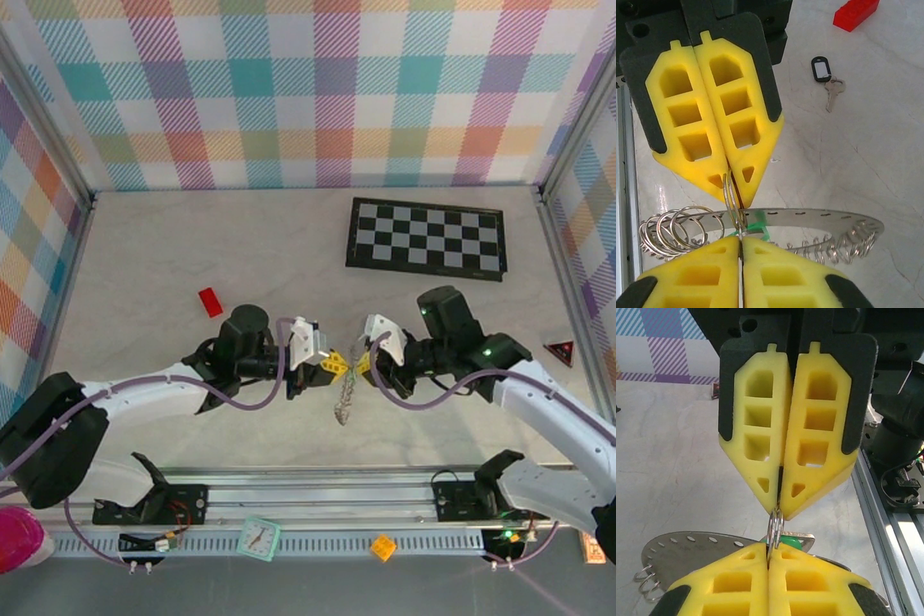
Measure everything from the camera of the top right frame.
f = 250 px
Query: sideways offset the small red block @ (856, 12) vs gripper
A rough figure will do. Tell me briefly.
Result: Something like 0.17 meters right.
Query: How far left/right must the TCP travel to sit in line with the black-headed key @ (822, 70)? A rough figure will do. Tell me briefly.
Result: Roughly 0.11 meters right.
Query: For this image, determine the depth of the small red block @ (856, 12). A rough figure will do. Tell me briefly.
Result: Roughly 0.36 meters from the viewpoint.
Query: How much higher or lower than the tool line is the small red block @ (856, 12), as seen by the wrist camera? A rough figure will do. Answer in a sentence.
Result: It's 0.10 meters up.
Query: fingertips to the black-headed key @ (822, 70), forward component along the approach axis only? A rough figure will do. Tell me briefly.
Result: 0.28 meters ahead.
